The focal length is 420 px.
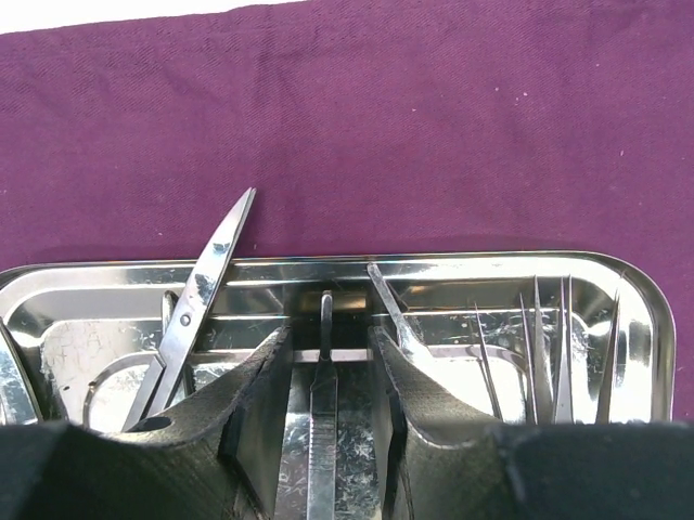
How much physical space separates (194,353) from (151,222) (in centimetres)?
4.8

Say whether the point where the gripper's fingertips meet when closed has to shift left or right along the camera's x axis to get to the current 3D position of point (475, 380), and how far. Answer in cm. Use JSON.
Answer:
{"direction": "right", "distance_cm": 5.1}

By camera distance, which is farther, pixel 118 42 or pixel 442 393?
pixel 118 42

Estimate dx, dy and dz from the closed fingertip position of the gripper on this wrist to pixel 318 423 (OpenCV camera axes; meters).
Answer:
(-0.004, 0.032, 0.001)

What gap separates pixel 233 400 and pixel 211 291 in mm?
62

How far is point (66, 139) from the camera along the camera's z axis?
0.463 ft

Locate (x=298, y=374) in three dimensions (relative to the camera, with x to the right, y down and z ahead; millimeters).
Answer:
(-19, 38, 147)

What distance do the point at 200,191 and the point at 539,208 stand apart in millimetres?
116

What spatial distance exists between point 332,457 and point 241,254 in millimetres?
79

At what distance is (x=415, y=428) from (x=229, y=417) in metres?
0.03

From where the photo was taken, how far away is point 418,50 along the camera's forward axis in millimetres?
136

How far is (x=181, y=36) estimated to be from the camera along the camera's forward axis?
137 mm

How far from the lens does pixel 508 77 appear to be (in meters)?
0.14

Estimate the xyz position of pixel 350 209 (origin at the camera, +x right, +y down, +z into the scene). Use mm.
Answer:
(-1, -18, 144)

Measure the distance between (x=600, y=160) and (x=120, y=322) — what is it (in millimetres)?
174

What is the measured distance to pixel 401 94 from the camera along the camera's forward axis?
13.9 centimetres

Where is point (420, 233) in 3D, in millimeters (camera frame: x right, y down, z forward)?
(23, -10, 145)

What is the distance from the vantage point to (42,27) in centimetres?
13.7

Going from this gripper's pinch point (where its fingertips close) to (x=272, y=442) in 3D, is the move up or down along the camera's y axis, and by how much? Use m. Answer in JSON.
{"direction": "down", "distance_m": 0.019}

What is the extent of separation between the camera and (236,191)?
143 mm

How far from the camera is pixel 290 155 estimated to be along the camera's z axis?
0.14 meters

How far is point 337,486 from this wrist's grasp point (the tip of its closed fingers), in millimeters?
57

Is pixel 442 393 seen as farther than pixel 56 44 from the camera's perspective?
No

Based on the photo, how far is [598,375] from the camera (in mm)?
146
